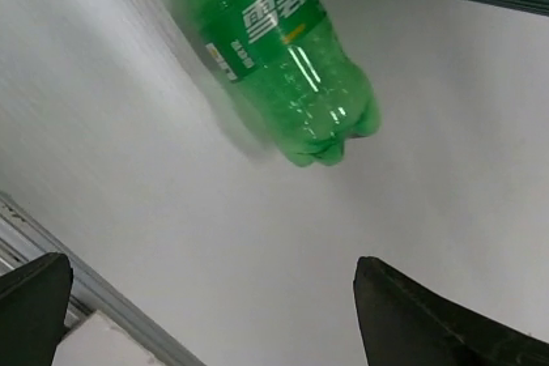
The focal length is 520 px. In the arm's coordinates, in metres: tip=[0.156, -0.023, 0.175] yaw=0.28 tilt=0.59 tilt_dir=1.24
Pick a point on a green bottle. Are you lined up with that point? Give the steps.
Green bottle: at (262, 24)
Going straight down, the gripper lands at: (115, 128)
Offset right in the picture ≈ 0.064 m
Offset up in the picture ≈ 0.059 m
Picture right, in the arm's axes = (cos(yaw), sin(yaw)) = (cos(0.28), sin(0.28)) = (0.961, 0.276)
Picture up, in the arm's axes = (-sin(yaw), cos(yaw)) = (-0.276, 0.961)
Move = offset right · picture right + offset up · picture up = 0.064 · (0.961, 0.276) + 0.059 · (-0.276, 0.961) = (0.045, 0.074) m
Goal = tip + move = (0.156, -0.023) + (0.045, 0.074) = (0.201, 0.051) m
Distance to move = √(0.045² + 0.074²) = 0.087 m
Lined up (within 0.02 m)? 0.087 ≥ 0.02, so no
